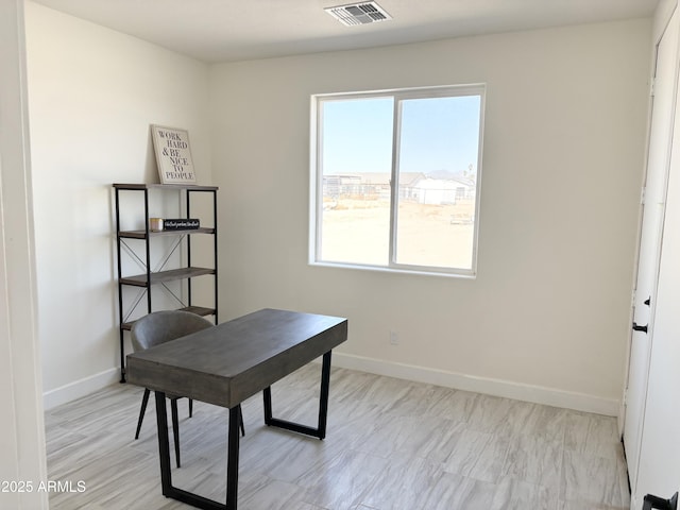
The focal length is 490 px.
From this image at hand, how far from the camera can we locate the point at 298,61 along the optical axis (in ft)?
13.9

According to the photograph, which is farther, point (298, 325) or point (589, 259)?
point (589, 259)

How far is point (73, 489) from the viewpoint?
2502 millimetres

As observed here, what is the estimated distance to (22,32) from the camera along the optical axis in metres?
0.52

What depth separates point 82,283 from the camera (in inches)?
142

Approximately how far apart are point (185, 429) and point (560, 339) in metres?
2.65

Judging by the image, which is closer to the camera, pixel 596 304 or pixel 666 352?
pixel 666 352

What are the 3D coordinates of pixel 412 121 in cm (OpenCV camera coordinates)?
(59, -108, 398)

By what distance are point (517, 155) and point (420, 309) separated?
139 cm

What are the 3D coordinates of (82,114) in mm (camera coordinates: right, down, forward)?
(-1838, -1004, 3523)

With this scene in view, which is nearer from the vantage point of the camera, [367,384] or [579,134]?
[579,134]

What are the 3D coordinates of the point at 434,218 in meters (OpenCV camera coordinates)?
(0.76, -0.29, 3.97)

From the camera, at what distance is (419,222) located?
13.2ft

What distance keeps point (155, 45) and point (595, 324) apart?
13.2 feet

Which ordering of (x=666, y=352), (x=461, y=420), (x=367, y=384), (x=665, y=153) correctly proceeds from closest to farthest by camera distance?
(x=666, y=352)
(x=665, y=153)
(x=461, y=420)
(x=367, y=384)

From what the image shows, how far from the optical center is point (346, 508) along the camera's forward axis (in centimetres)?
238

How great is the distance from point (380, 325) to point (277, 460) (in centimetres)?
162

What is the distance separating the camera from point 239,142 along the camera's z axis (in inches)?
180

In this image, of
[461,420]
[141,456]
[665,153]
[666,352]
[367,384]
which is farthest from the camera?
[367,384]

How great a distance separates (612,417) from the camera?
3.42m

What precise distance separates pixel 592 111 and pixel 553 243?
3.04 feet

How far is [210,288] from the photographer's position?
481 centimetres

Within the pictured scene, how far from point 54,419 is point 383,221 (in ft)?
9.14
